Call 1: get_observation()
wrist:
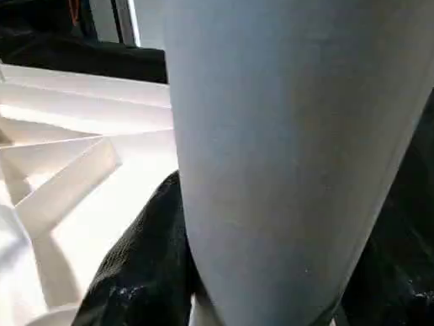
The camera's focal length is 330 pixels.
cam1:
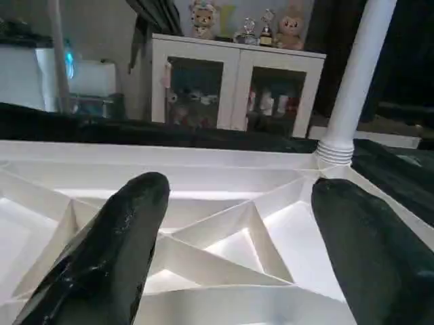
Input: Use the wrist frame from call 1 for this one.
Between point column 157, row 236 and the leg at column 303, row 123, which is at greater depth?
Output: point column 157, row 236
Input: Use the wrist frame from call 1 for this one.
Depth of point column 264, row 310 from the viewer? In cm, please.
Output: 7.1
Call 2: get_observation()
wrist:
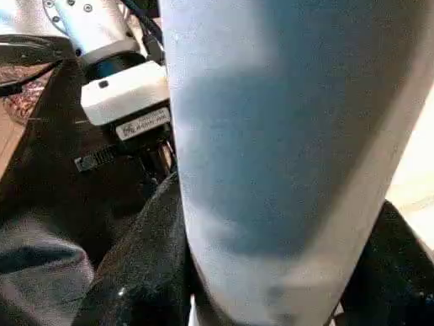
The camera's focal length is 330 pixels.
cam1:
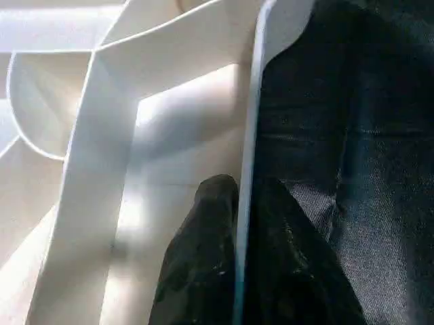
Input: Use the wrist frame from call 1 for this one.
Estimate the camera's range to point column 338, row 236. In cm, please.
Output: 6.0
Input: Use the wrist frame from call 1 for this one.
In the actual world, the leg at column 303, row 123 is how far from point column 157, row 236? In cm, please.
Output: 3.9
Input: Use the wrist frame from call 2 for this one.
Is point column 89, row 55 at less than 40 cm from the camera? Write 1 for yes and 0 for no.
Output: 1
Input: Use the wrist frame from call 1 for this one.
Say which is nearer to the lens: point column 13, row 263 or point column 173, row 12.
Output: point column 173, row 12
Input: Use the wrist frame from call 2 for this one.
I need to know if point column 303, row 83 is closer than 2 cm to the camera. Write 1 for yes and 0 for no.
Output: 0
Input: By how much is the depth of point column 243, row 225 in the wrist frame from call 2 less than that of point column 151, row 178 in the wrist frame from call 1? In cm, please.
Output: 24.6
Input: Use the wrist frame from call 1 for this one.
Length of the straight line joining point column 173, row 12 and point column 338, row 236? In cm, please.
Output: 4.7
